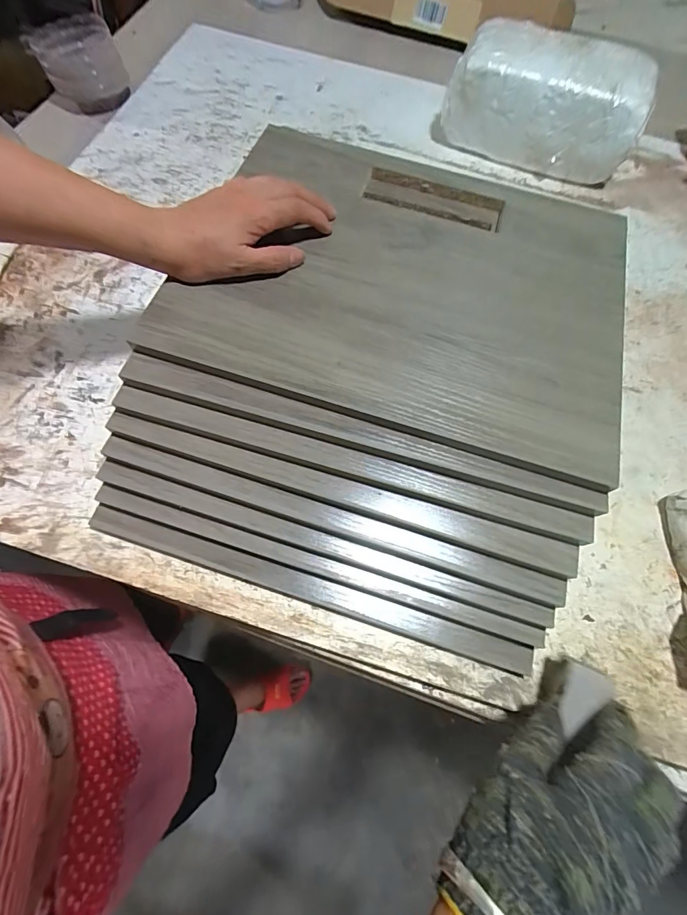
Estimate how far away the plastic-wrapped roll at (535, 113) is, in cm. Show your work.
Opposite edges: (450, 77), (645, 125)
True span ≈ 26.3 cm
Span in pixels = √((645 - 450)² + (125 - 77)²) = 201 px
Focal length ≈ 400 px
Depth = focal length × true span / span in pixels = 400 × 26.3 / 201 = 52.3 cm
